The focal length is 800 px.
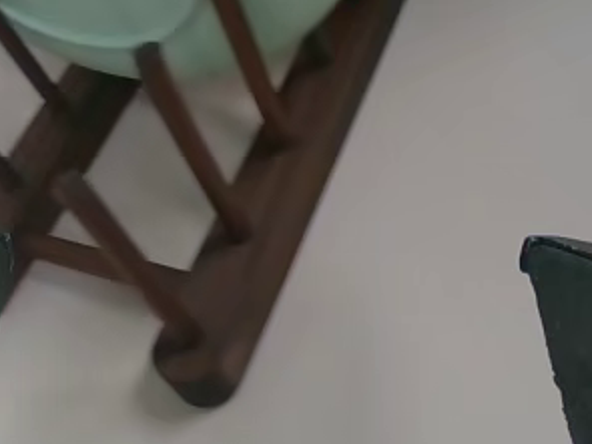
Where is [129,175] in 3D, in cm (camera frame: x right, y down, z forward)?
(-6.1, -1.7, 28.5)

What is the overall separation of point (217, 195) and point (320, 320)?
0.159ft

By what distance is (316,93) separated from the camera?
25.9cm

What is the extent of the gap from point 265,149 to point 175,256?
0.046 metres

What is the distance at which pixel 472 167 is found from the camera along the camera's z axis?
25.0 centimetres

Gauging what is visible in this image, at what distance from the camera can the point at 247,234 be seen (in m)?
0.232

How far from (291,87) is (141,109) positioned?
7.1 cm

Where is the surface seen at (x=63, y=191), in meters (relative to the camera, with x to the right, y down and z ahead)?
(-0.049, -0.006, 0.163)

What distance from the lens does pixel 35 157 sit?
0.276 metres

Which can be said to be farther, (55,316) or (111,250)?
(55,316)

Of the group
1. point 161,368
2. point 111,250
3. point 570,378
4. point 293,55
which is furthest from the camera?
point 293,55

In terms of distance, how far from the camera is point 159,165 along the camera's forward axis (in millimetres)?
284

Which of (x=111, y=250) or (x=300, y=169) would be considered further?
(x=300, y=169)

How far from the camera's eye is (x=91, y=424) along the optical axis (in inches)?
9.11

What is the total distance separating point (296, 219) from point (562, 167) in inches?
3.15

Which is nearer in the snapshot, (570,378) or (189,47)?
(570,378)

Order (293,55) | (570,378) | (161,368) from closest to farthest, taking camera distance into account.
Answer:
(570,378) < (161,368) < (293,55)

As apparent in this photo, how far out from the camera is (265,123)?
0.788ft

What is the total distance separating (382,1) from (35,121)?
13.3cm

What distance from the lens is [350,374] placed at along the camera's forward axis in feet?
0.728

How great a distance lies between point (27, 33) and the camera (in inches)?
10.33

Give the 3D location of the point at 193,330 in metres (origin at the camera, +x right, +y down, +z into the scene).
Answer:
(-0.028, 0.030, 0.215)

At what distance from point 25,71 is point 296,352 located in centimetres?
13.6
